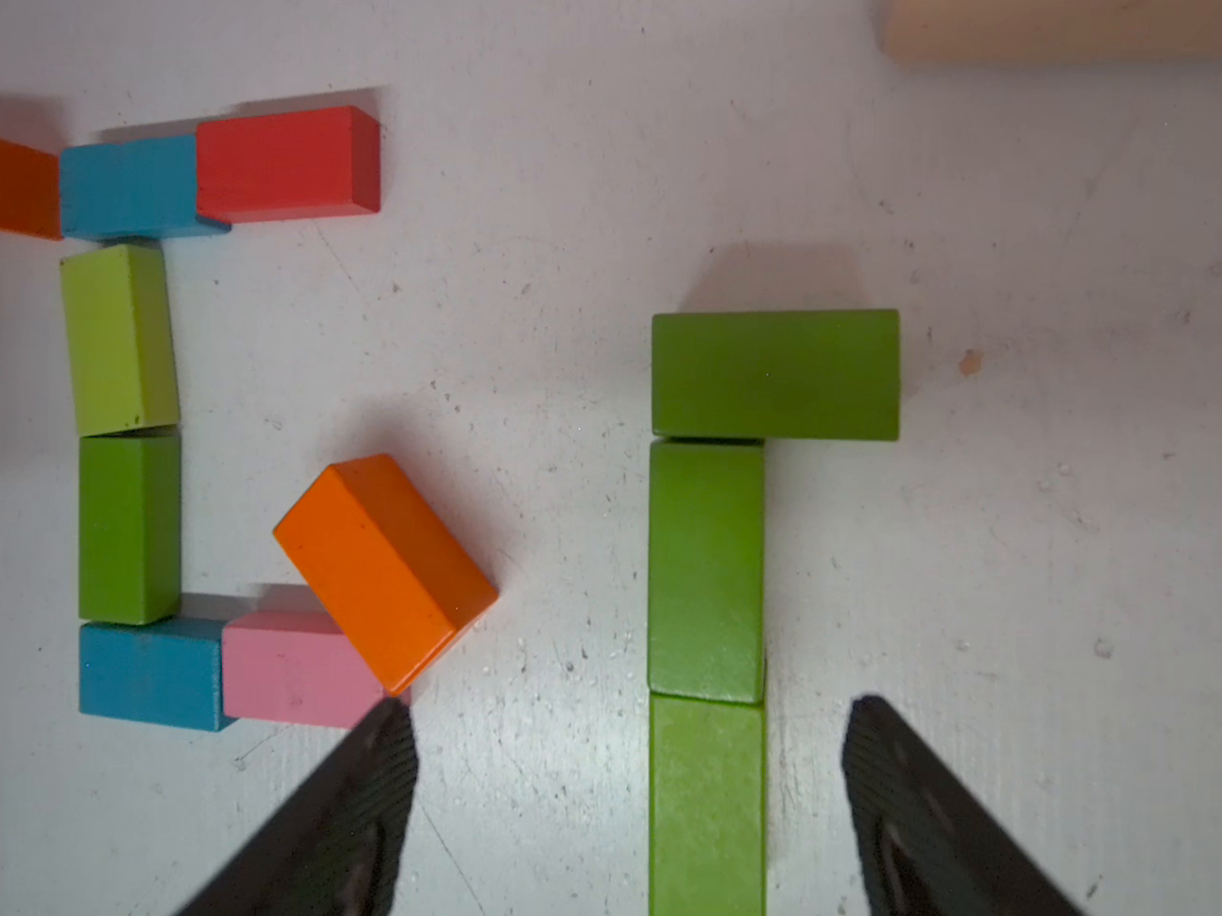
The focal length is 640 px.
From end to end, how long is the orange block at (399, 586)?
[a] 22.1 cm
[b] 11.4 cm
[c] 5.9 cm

[c] 5.9 cm

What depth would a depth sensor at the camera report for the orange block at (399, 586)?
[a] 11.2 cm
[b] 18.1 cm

[b] 18.1 cm

